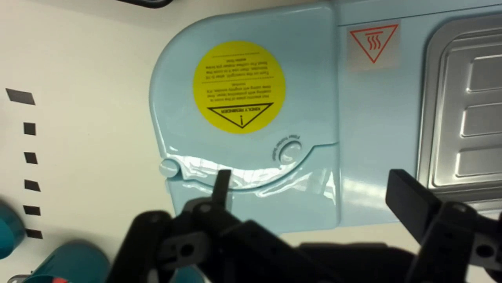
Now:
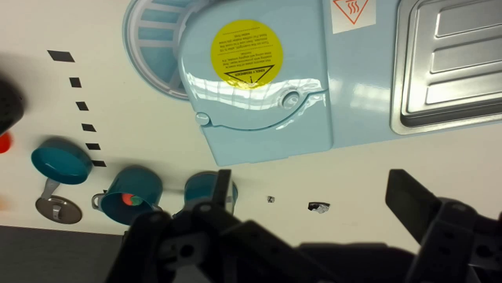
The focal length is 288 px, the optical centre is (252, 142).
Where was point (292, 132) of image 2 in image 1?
[288, 198]
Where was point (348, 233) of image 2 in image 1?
out of view
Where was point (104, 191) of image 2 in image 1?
[31, 272]
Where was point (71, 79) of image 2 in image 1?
[25, 124]
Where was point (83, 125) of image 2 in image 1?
[26, 181]
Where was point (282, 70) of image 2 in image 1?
[282, 111]
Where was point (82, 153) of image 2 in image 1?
[15, 218]
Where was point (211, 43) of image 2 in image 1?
[195, 66]
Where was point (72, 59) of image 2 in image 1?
[32, 102]
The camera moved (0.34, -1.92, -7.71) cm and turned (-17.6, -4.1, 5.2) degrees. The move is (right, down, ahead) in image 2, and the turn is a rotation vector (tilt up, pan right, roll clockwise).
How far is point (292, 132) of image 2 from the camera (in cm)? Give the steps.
Same point in image 1: (288, 198)
Lens distortion: small
With the camera's turn undone = (288, 198) rotated by (17.6, 4.1, -5.2) degrees = (310, 104)
Disparity in y = 104 - 132 = -28 px
Pixels from centre = 104 - 142 = -38 px
Depth = (focal length * move down - pixels from centre * move ahead) / disparity = (288 * (-1.92) - (-38) * (-7.71)) / (-28) = (-552.96 - 292.98) / (-28) = -845.94 / (-28) = 30.2 cm
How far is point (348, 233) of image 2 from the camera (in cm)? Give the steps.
Same point in image 1: out of view, so can't triangulate
Depth ≈ 76.8 cm
